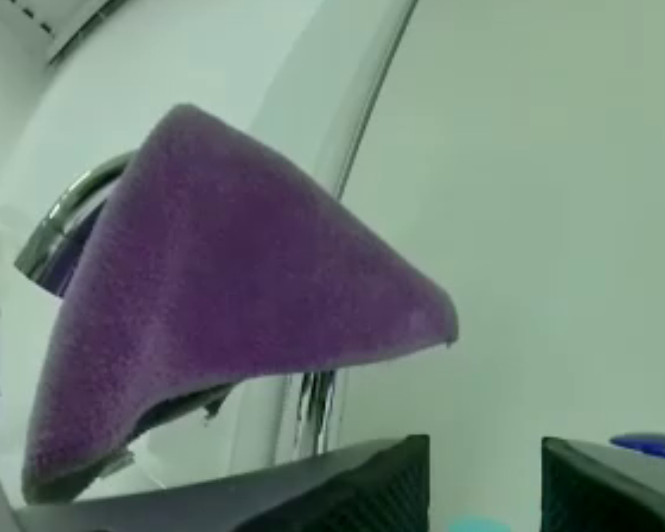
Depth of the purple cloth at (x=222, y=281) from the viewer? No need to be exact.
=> 13 centimetres
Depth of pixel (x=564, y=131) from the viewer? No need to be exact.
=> 40 centimetres
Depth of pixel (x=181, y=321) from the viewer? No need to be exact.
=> 12 centimetres
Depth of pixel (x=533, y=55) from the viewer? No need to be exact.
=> 47 centimetres
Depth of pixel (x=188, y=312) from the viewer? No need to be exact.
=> 12 centimetres
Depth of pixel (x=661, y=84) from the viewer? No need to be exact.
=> 33 centimetres
